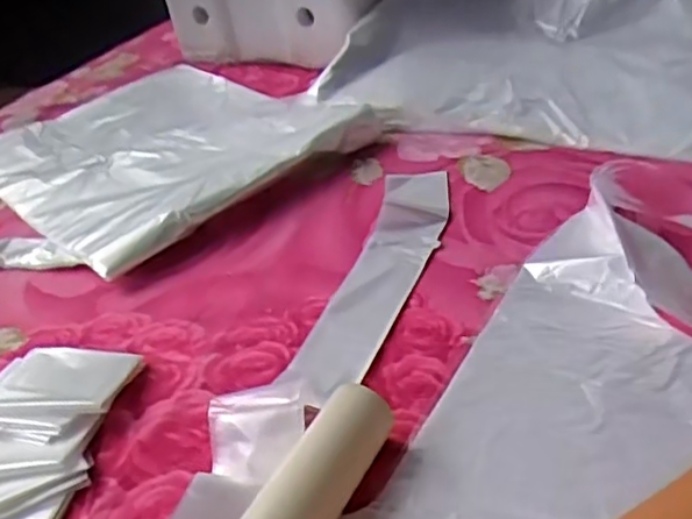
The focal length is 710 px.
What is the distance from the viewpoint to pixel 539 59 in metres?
0.742

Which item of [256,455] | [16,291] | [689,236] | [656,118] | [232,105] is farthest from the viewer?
[232,105]

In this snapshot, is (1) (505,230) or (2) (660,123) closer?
(1) (505,230)

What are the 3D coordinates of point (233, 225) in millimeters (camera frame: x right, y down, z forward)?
(-94, -29, 599)

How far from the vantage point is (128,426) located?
445mm

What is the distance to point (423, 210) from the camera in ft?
1.918

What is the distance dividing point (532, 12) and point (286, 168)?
42.1 cm

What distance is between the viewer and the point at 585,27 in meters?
0.811

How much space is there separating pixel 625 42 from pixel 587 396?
0.503 metres

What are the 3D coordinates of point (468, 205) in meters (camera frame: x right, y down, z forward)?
(0.104, -0.046, 0.600)

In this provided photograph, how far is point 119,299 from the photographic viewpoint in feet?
1.816

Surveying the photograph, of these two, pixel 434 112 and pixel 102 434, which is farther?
pixel 434 112

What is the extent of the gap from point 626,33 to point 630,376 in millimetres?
505

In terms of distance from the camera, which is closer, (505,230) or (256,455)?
(256,455)

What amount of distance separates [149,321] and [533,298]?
27.6cm

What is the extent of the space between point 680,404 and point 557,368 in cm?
7.2

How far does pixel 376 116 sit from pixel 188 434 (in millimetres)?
384

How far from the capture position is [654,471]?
36.5cm

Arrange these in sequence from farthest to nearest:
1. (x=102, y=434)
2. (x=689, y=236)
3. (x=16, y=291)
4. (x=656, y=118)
1. (x=656, y=118)
2. (x=16, y=291)
3. (x=689, y=236)
4. (x=102, y=434)

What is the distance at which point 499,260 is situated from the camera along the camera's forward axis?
52.8 cm

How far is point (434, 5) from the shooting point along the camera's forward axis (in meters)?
0.831

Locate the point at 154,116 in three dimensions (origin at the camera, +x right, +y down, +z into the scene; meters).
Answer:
(-0.213, -0.158, 0.804)

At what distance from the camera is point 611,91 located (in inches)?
26.37
